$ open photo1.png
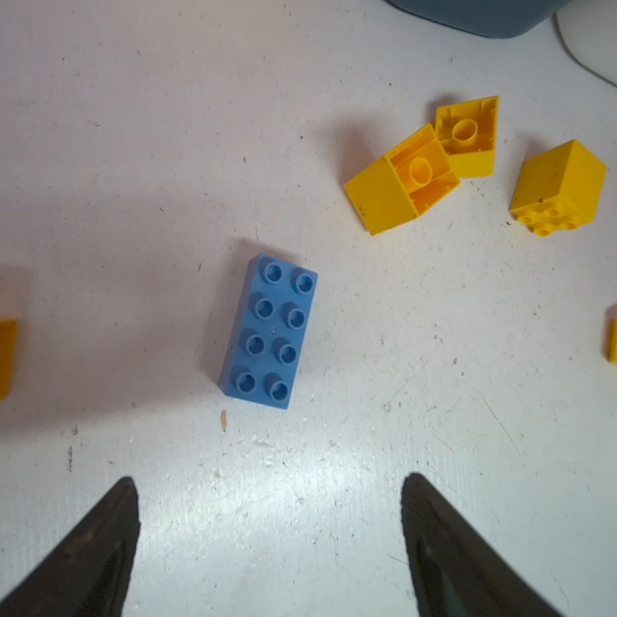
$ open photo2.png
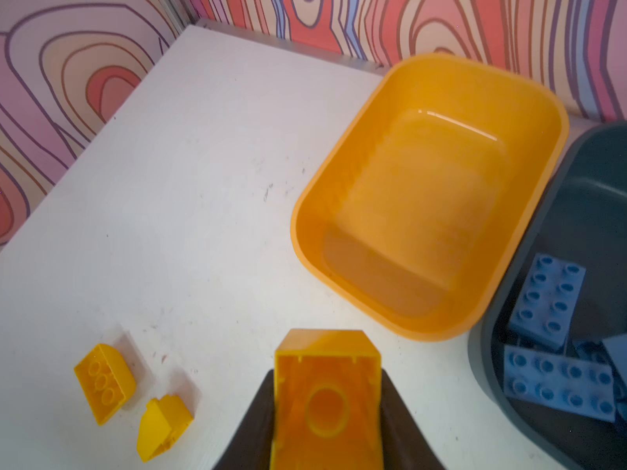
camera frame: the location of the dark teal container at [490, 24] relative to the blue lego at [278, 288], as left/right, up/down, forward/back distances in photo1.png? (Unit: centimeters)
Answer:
13 right, 16 up, 5 forward
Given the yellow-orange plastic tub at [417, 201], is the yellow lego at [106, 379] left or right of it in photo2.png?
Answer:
left
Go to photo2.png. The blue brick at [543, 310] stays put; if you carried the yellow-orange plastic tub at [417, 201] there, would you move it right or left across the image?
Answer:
right
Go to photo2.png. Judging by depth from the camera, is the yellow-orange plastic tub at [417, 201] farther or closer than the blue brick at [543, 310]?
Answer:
farther
